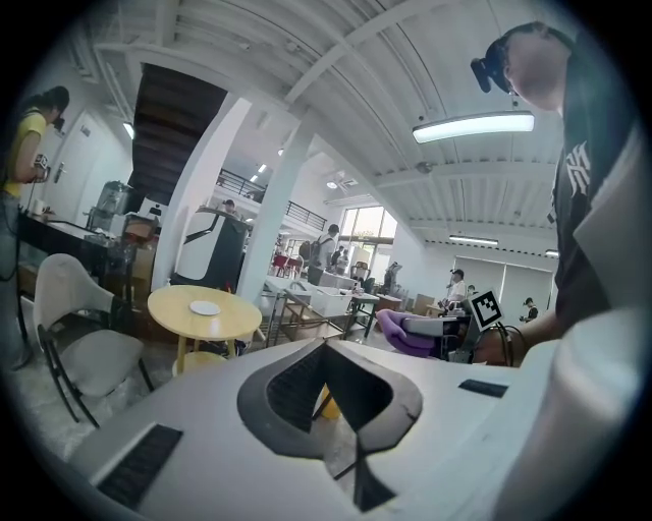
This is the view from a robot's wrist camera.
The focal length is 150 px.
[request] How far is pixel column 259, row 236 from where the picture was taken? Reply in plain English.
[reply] It's 4.4 ft away.
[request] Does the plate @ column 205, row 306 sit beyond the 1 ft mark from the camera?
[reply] yes
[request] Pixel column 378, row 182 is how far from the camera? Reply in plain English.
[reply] I'd estimate 7.8 ft.
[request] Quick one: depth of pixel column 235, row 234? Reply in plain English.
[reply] It's roughly 5.1 ft from the lens.
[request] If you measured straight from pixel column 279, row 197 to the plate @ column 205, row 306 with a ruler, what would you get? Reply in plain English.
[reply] Just about 3.8 ft.
